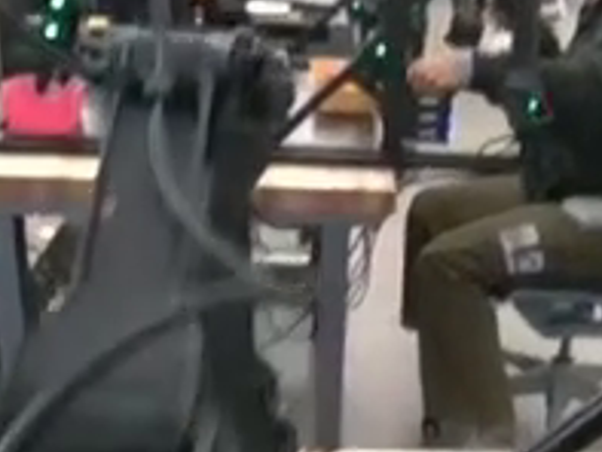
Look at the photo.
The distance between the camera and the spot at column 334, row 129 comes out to 2.09 m.
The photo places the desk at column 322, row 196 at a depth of 1.76 m.
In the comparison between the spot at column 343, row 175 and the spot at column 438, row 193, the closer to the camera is the spot at column 343, row 175.
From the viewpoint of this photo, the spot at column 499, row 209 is 2.15 m away.
